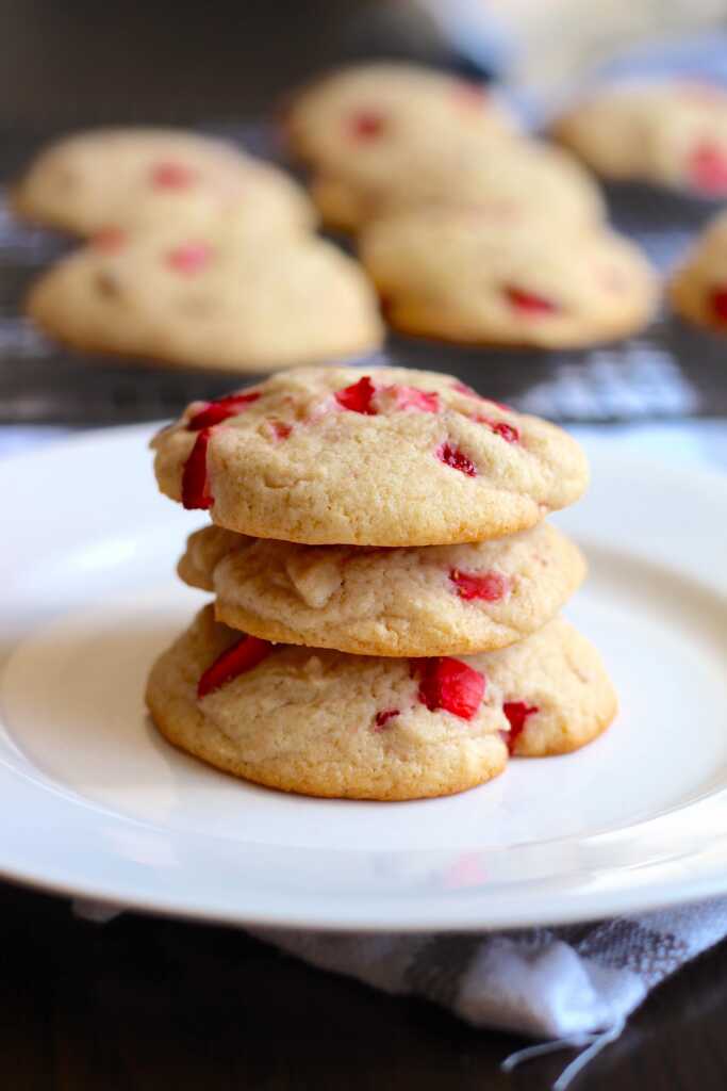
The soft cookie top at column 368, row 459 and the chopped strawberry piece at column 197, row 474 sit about 2.9 centimeters from each other.
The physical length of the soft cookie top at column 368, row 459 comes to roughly 6.9 centimeters.
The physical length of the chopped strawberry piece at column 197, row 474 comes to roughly 1.3 centimeters.
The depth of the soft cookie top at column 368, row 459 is 37.1 centimeters.
